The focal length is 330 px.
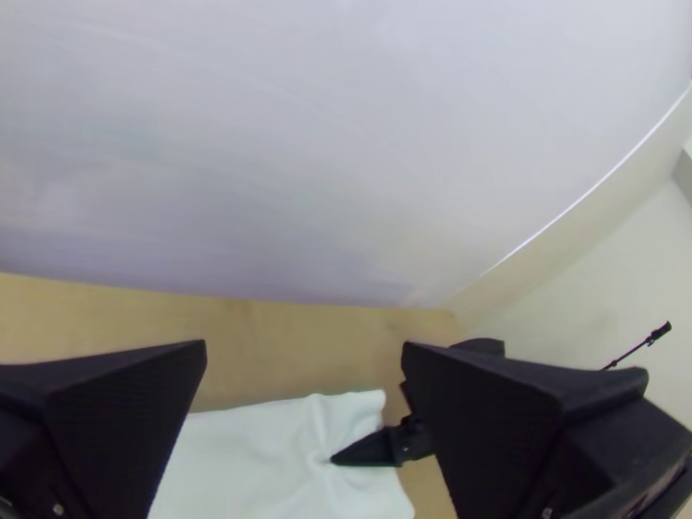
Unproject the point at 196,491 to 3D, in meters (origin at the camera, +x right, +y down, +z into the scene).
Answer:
(-0.131, 0.217, 0.229)

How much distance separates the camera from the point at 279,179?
1.427 ft

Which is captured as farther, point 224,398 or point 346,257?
point 346,257

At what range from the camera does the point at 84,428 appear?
3.9cm

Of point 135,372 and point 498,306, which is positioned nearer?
point 135,372

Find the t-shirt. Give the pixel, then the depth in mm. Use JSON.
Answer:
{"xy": [269, 461], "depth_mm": 293}

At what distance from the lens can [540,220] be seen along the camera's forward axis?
0.909 metres

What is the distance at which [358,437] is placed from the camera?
14.64 inches

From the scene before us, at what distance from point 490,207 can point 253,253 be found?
53.6 cm

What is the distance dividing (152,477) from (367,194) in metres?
0.506

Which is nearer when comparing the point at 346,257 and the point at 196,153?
the point at 196,153

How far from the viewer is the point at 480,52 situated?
0.349 meters

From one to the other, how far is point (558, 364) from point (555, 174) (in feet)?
4.846

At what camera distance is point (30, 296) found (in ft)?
0.718

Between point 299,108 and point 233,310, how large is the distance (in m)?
0.262

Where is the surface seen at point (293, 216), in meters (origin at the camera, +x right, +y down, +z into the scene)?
(-0.081, -0.067, 0.509)

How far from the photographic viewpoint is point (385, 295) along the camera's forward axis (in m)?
0.938

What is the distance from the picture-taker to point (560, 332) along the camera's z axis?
5.445 ft
